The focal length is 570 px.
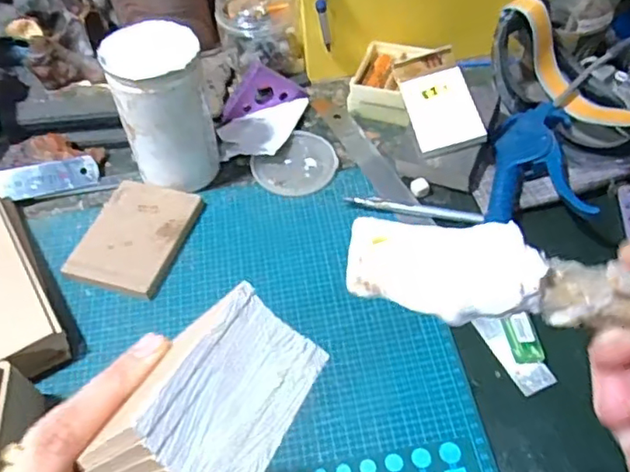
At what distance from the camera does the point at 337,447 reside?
1.236 feet

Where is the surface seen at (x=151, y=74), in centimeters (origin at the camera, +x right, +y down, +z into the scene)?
(-12.1, -12.0, 42.7)

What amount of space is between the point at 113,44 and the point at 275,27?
0.198 meters

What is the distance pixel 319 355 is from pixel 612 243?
363 mm

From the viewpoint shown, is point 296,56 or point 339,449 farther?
point 296,56

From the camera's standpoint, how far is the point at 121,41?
45.5 cm

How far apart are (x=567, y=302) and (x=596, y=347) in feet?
0.067

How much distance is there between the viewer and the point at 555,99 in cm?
53.6

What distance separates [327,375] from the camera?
40.9 centimetres

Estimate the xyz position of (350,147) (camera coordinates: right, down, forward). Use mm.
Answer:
(34, -85, 552)

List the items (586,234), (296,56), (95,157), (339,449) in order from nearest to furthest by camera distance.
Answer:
(339,449)
(586,234)
(95,157)
(296,56)

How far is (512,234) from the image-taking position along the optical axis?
0.180 m

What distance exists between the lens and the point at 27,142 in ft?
1.771

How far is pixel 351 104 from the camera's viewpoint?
57.6cm

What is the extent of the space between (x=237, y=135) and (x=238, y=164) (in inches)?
1.23

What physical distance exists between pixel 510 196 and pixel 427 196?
71 mm

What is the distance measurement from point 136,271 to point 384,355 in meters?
0.209

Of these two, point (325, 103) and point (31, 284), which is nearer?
point (31, 284)

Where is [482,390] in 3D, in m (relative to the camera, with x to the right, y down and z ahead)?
(0.116, 0.107, 0.399)

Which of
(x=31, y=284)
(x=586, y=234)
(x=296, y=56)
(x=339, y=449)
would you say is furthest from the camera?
(x=296, y=56)

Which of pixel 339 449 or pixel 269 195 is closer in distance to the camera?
pixel 339 449

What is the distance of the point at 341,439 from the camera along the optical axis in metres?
0.380

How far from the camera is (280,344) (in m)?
0.183
